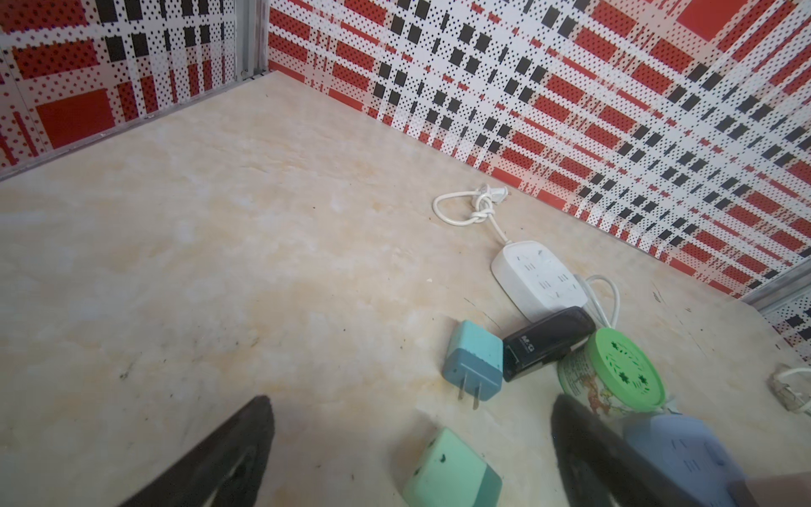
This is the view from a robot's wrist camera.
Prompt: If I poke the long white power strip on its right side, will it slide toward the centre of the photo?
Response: Yes.

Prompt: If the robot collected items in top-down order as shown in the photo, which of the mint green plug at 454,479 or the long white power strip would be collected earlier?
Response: The long white power strip.

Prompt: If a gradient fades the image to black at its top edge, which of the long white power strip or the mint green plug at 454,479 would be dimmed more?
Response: The long white power strip.

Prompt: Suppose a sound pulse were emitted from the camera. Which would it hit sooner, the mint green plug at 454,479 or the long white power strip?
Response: The mint green plug.

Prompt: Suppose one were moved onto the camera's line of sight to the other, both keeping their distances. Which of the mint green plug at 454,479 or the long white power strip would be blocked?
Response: The long white power strip.

